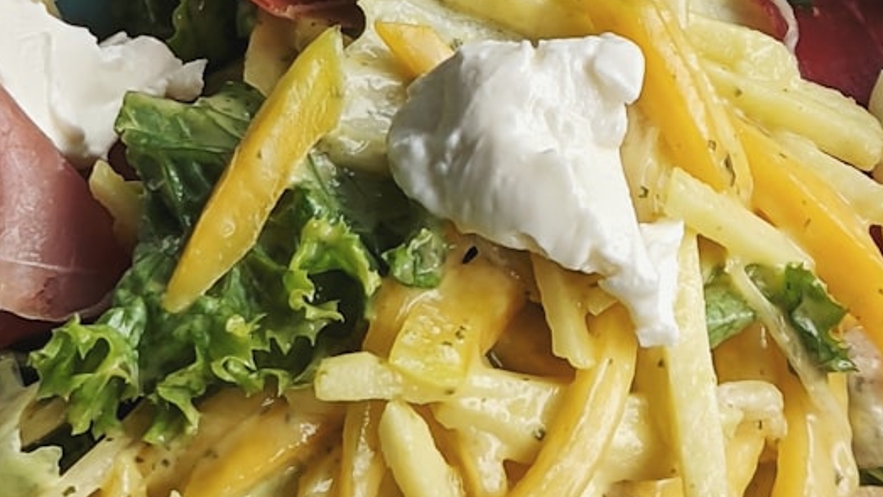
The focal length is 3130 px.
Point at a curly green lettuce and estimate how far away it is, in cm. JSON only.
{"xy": [252, 296], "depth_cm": 37.1}
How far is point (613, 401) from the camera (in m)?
0.36
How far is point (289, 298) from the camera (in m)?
0.37
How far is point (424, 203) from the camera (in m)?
0.37
